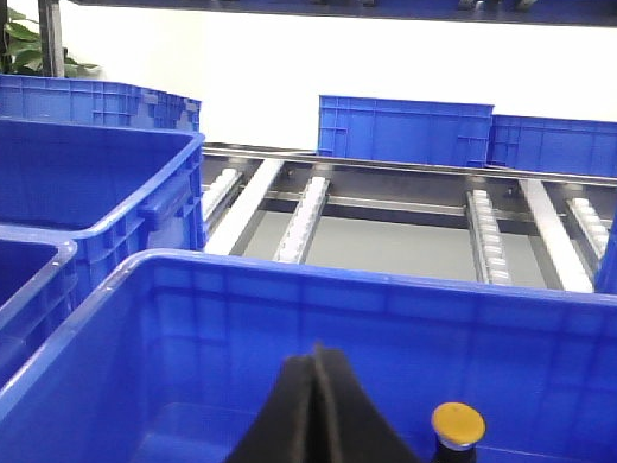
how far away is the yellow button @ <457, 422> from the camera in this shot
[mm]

Roughly 427 mm from the viewpoint.

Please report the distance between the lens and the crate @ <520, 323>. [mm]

Approximately 442 mm.

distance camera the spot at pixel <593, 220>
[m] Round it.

It's 0.94 m away.

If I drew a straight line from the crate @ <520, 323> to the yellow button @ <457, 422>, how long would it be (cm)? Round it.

Looks like 9 cm.

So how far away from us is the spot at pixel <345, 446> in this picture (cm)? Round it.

The depth is 8 cm.

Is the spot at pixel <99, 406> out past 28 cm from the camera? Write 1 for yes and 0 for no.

1

